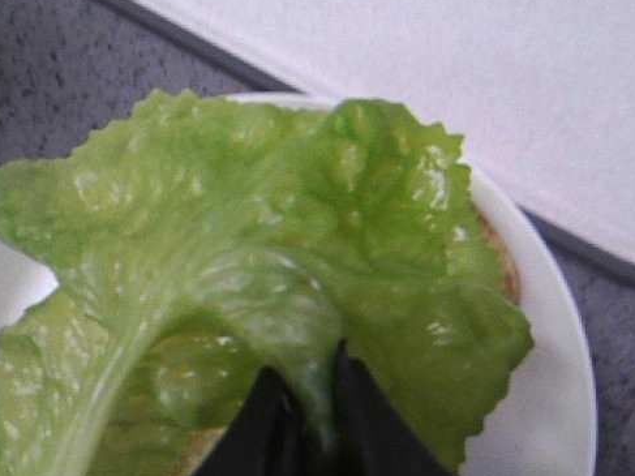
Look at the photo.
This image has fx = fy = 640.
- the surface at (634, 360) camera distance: 20 centimeters.
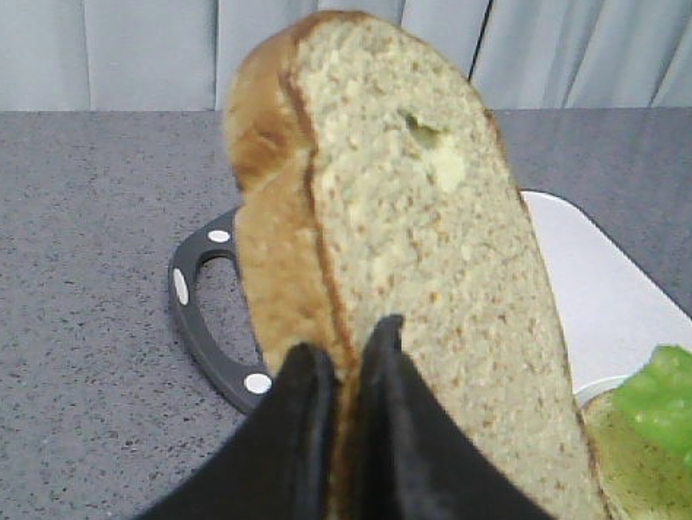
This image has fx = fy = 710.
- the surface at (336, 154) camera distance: 13 centimeters.
